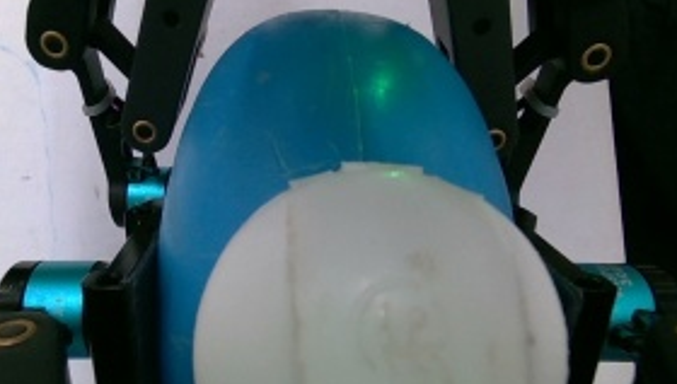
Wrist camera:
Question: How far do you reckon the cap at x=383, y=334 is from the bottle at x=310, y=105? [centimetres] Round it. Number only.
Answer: 4

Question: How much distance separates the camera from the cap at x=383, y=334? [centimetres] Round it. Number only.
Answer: 5

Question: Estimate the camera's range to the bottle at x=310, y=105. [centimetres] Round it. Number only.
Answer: 8

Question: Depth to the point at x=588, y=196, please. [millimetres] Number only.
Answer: 289

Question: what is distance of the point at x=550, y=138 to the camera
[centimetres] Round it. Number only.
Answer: 29

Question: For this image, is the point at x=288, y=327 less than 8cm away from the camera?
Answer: yes

